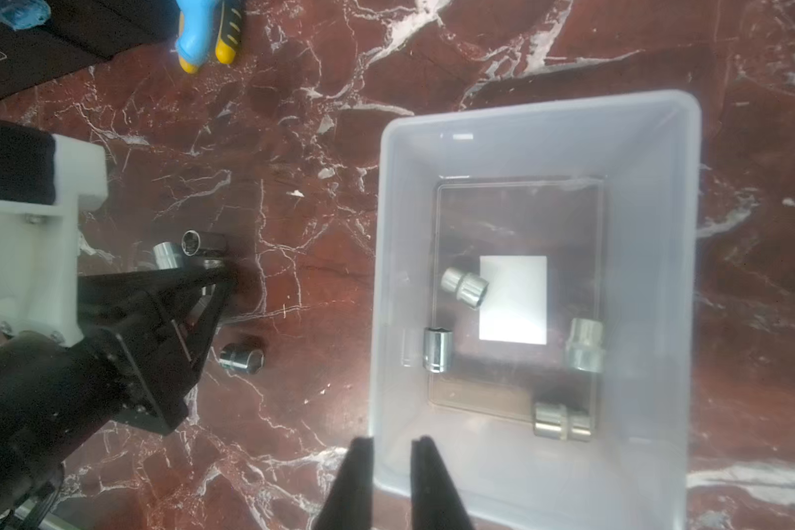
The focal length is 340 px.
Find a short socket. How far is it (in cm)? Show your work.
Location: (463, 284)
Edge pixels: (443, 273), (484, 297)
Span in pixels = sqrt((484 - 443)^2 + (297 - 273)^2) = 48 px
Physical span ≈ 2.5 cm
Depth = focal length * physical span / span in pixels = 340 * 2.5 / 48 = 17.7 cm
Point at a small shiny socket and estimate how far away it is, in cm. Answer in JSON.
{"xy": [243, 361], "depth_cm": 24.1}
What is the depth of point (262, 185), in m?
0.237
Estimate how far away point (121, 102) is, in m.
0.289
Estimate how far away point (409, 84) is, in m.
0.197
